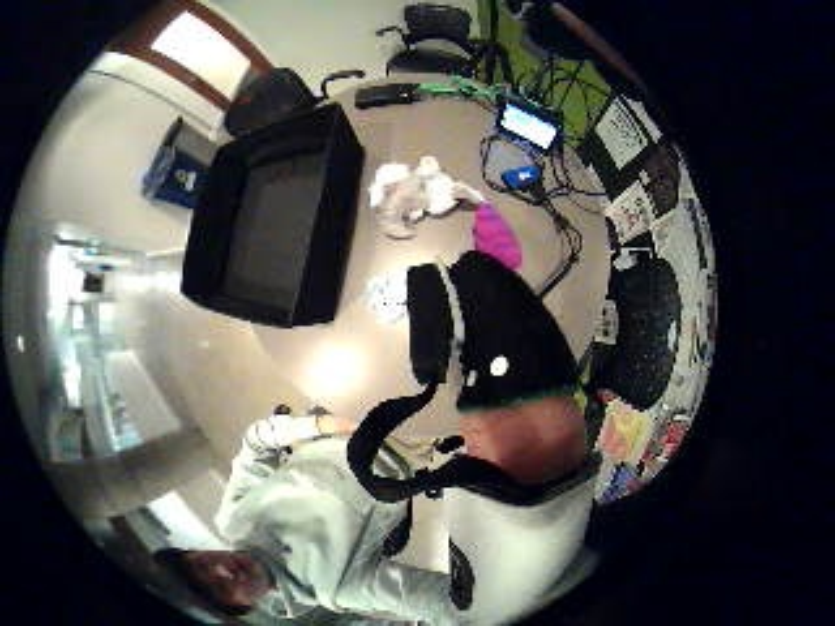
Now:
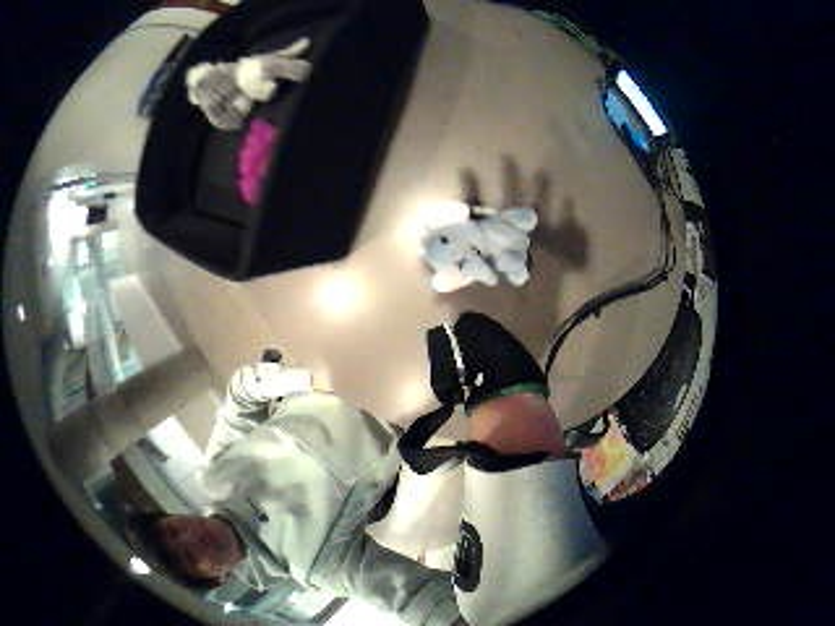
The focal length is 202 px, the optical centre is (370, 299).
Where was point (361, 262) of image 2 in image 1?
[345, 321]
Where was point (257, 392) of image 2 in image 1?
[270, 439]
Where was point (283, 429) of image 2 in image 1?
[298, 471]
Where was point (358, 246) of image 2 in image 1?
[342, 308]
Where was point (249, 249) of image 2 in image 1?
[293, 311]
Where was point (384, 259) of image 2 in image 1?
[361, 317]
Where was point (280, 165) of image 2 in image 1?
[304, 278]
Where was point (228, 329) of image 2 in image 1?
[229, 406]
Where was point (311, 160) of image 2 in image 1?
[314, 273]
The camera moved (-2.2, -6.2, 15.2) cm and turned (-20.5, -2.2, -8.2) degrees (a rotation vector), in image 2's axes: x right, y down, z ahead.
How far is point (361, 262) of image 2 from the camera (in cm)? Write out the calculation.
Match in image 1: (345, 321)
Lens distortion: small
With the camera's turn undone = (345, 321) rotated by (20.5, 2.2, 8.2) degrees = (355, 244)
Parallax in y = 244 − 262 = -18 px
Pixels from centre = 244 − 299 = -55 px
Depth = (focal length × move down − pixels from centre × move ahead) ÷ parallax = (202 × (-6.2) − (-55) × 15.2) ÷ (-18) = (-1252.4 − (-836)) ÷ (-18) = -416.4 ÷ (-18) = 23.1 cm
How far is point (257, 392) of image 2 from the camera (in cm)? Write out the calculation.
Match in image 1: (270, 439)
Lens distortion: too large to triangulate
Depth ≈ 44.0 cm
